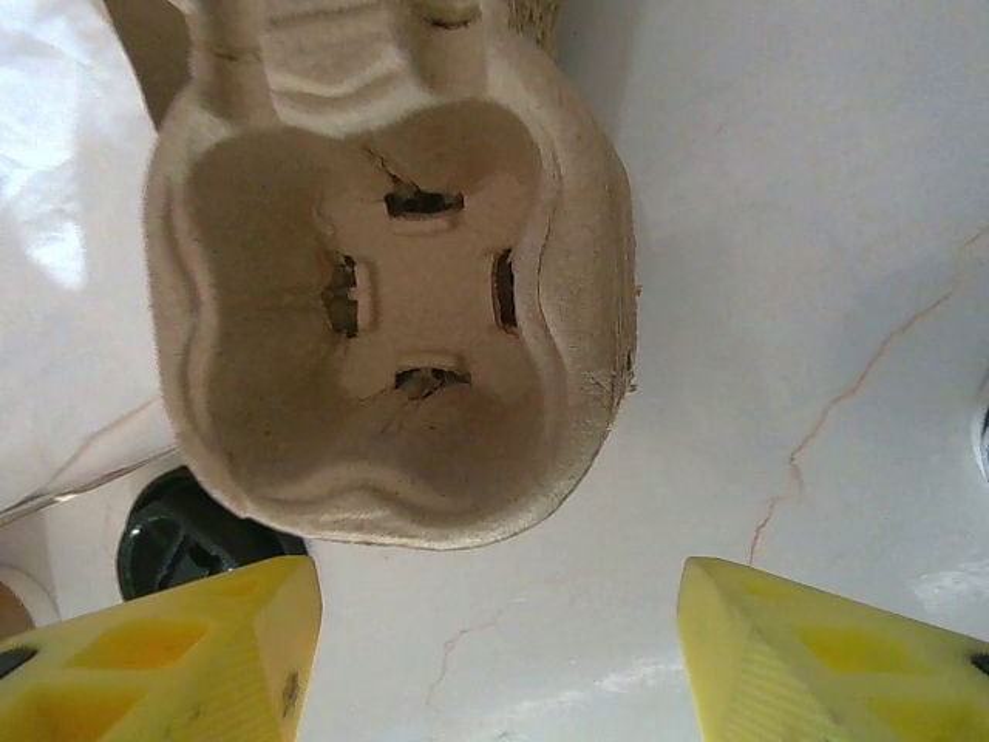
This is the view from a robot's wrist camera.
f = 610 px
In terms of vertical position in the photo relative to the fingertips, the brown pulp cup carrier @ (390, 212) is further up.
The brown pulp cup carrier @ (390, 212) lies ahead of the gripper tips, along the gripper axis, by 92 mm.
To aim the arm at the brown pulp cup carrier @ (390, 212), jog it 29 mm to the left and 38 mm up.
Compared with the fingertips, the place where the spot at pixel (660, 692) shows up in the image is lower.
